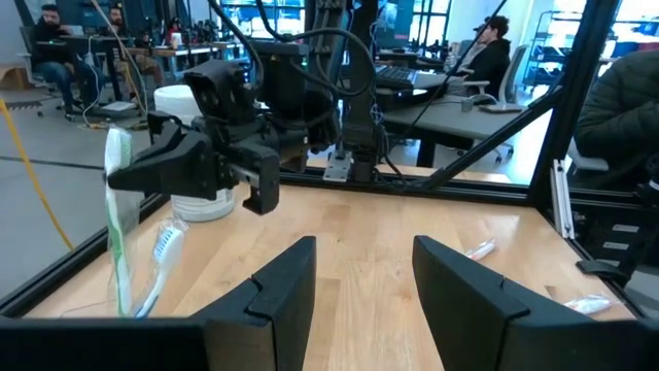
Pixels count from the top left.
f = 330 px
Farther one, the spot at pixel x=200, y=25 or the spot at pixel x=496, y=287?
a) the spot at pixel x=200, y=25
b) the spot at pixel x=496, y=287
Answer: a) the spot at pixel x=200, y=25
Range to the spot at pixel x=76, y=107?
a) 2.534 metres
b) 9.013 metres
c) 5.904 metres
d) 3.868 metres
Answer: d) 3.868 metres
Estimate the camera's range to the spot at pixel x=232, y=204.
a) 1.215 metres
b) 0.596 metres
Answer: b) 0.596 metres
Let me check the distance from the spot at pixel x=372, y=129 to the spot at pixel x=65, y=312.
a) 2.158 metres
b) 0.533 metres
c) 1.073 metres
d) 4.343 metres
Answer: b) 0.533 metres
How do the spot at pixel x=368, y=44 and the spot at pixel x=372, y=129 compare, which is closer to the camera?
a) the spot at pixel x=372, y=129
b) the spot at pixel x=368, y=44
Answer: b) the spot at pixel x=368, y=44
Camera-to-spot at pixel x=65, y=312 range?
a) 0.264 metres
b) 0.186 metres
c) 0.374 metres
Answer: c) 0.374 metres
